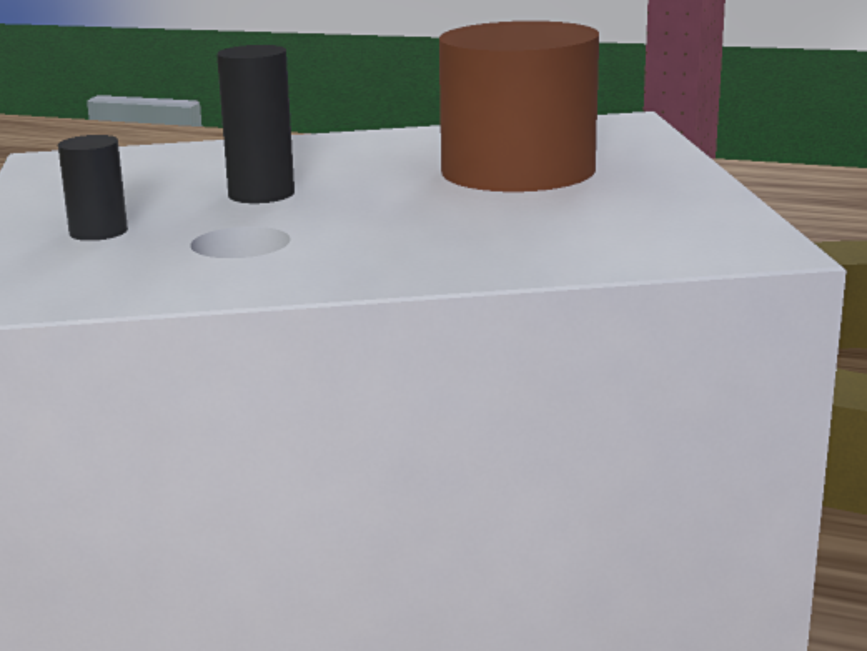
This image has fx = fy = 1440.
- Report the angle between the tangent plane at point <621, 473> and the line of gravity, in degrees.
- 0°
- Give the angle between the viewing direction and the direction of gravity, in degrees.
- 68°
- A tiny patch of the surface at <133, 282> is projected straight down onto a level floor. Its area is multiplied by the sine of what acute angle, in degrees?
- 90°
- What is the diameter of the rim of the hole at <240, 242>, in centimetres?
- 1.7cm
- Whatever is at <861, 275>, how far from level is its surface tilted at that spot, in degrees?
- 90°
